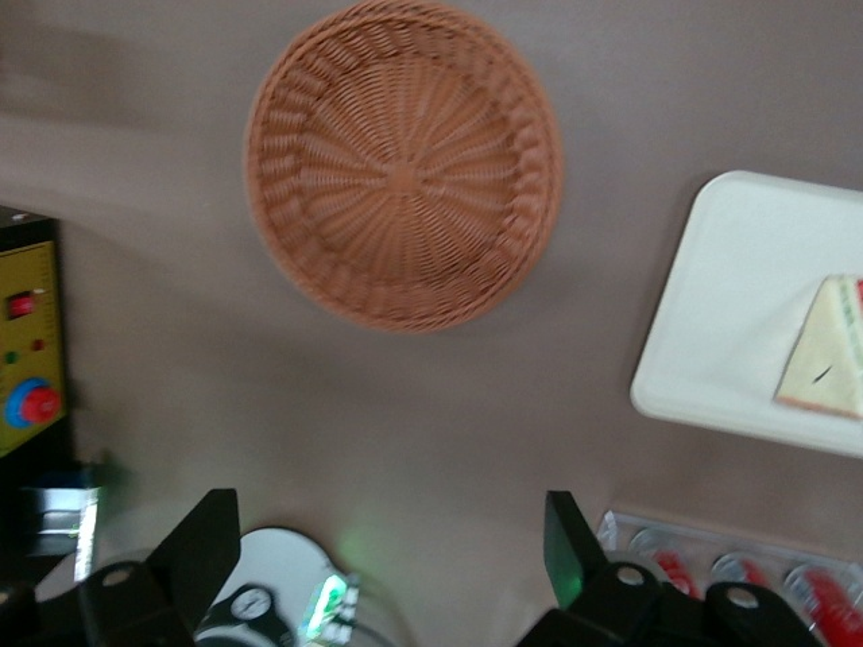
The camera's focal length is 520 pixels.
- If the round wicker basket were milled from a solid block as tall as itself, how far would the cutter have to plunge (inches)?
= 2
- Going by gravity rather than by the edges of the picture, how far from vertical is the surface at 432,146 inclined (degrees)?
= 87
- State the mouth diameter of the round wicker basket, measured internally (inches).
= 11
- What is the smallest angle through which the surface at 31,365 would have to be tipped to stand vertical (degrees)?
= 1
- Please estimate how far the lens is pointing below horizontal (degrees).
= 69
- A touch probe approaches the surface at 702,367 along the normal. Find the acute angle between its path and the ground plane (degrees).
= 90
